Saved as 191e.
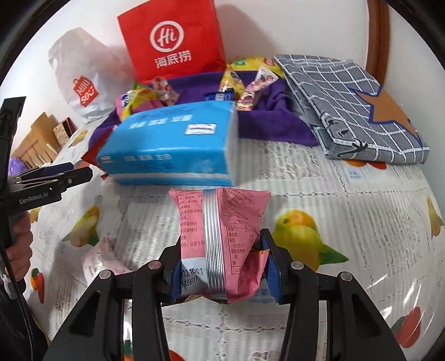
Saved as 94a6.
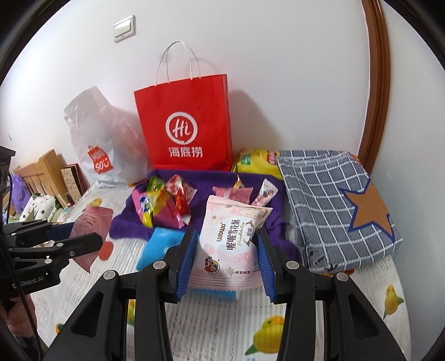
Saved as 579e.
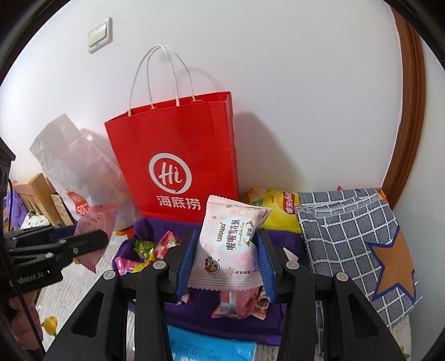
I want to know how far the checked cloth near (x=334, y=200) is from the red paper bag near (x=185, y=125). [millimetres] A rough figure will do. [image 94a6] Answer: 393 mm
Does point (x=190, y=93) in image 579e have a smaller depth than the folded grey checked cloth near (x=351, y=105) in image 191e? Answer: no
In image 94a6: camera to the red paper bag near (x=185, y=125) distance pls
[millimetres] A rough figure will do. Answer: 379 mm
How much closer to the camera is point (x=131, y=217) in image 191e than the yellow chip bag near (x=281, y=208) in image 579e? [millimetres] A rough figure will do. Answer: 187 mm
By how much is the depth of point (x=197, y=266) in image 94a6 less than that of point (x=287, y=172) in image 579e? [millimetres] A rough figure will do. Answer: 296 mm
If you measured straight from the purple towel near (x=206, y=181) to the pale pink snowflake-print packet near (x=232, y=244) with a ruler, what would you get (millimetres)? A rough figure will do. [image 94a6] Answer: 357 mm
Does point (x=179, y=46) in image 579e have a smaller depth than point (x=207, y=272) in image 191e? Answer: no
